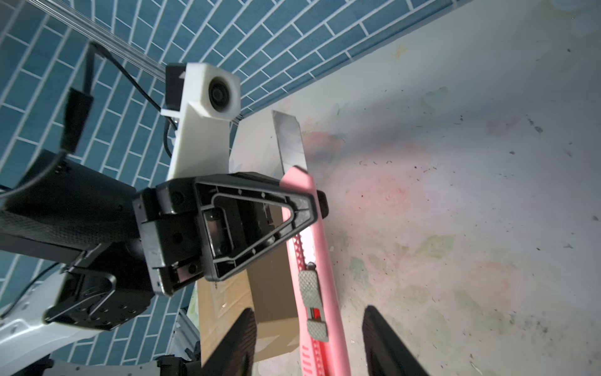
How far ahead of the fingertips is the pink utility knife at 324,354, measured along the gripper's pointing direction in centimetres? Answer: 1.2 centimeters
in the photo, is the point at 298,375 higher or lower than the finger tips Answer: Lower
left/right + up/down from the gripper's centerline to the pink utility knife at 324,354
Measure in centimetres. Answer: Right by 1.3 centimeters; down by 4.9 centimeters
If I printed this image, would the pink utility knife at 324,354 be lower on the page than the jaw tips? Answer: Yes
